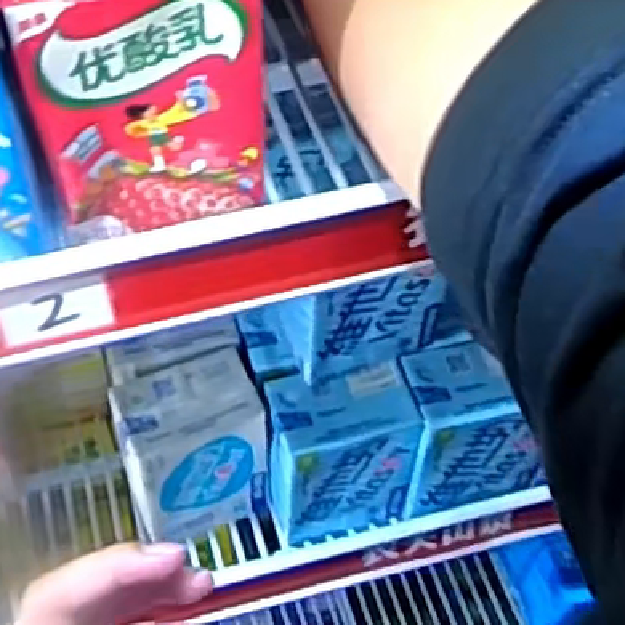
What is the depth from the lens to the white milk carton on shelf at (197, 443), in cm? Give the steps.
Opposite edges: (171, 366), (217, 526)
Actual size across the view ≈ 8.4 cm
Size in the image = √((217 − 171)² + (526 − 366)²) = 166 px
Focal length ≈ 1020 px
Distance = focal length × actual size / size in the image = 1020 × 8.4 / 166 = 51.6 cm
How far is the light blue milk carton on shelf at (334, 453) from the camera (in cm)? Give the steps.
Opposite edges: (342, 376), (342, 535)
Actual size across the view ≈ 7.9 cm
Size in the image = 535 − 376 = 159 px
Distance = focal length × actual size / size in the image = 1020 × 7.9 / 159 = 50.7 cm
